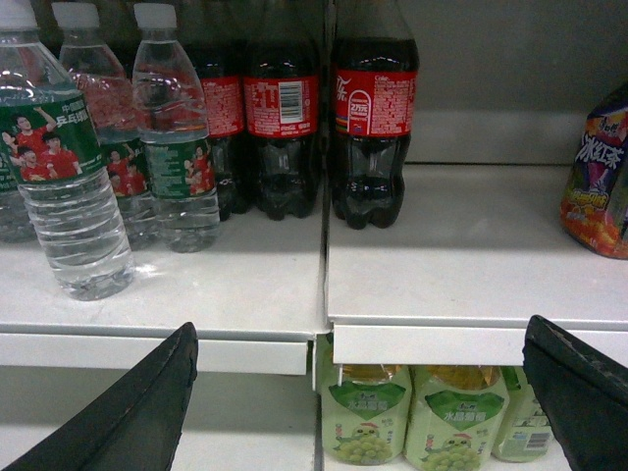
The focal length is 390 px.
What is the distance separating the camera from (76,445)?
6.1 cm

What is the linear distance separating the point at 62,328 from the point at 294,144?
27.1 cm

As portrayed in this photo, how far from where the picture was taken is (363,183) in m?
0.409

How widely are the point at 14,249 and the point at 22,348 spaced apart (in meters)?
0.143

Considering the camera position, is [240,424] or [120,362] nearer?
[120,362]

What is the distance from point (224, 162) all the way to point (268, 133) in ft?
0.203

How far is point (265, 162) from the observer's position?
430 mm

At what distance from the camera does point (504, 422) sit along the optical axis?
420 millimetres

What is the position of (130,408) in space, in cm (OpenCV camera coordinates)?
(-3.4, 2.9, 6.9)

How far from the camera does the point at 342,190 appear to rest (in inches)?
16.80

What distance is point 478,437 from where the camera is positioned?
413mm

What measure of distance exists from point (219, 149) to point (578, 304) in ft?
1.212

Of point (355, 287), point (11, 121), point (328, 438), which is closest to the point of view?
point (11, 121)

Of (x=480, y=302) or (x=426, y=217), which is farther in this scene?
(x=426, y=217)

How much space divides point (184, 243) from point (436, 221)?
0.913ft

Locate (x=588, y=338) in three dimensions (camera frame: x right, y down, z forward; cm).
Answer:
(20.9, 7.3, 30.4)

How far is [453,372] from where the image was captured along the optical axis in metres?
0.382

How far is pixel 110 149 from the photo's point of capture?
1.147 feet

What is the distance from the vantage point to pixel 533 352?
0.096m

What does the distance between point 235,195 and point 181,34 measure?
6.88 inches

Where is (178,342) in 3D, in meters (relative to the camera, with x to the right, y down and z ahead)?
(-0.032, 0.022, 0.089)

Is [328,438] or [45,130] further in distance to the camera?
[328,438]

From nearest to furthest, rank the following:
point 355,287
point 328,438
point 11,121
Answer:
point 11,121
point 355,287
point 328,438
